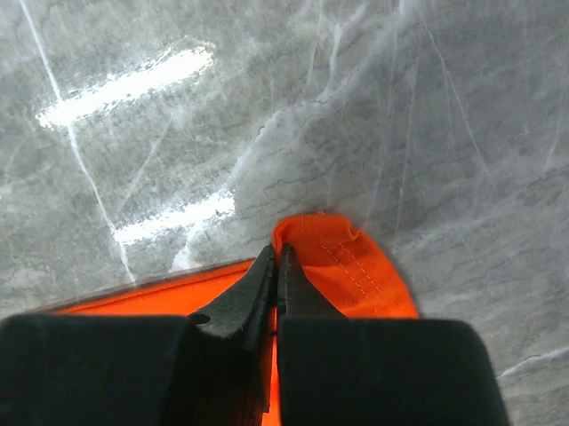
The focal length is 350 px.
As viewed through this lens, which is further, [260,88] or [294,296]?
[260,88]

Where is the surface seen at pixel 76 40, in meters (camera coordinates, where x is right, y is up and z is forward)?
(-0.070, 0.056, 0.113)

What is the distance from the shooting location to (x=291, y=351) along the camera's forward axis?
32mm

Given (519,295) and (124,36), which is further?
(519,295)

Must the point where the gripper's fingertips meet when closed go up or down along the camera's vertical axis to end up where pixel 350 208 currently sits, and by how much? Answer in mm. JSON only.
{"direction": "up", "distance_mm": 20}

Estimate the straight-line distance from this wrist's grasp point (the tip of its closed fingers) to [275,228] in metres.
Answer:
0.012

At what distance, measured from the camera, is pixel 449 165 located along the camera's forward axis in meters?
0.132

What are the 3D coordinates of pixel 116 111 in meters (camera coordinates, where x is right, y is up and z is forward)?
(-0.063, 0.036, 0.124)

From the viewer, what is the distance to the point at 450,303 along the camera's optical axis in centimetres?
16.5

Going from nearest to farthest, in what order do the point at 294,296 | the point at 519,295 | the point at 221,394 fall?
the point at 221,394 → the point at 294,296 → the point at 519,295

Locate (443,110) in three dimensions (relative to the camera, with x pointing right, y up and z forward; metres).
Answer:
(0.053, 0.036, 0.122)

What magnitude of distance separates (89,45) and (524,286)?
7.92 inches

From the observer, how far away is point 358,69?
11.6 cm

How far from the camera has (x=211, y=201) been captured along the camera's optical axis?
14.1cm

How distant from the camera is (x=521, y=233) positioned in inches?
5.76

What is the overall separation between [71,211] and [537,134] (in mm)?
184

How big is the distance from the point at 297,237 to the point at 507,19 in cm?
10.4

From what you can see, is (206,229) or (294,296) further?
(206,229)

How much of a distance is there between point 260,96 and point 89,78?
0.194ft

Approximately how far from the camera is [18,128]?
0.127 metres

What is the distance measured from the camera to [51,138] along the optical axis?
0.129 m

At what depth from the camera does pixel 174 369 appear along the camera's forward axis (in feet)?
0.103

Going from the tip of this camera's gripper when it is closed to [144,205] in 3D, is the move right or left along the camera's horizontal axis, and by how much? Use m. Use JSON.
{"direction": "left", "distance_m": 0.054}

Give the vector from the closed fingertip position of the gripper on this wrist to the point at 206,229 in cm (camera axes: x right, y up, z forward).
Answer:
(-3.0, 1.1, -0.2)

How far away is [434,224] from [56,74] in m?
0.151

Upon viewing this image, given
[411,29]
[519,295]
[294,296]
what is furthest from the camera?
[519,295]

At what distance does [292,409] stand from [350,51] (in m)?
0.111
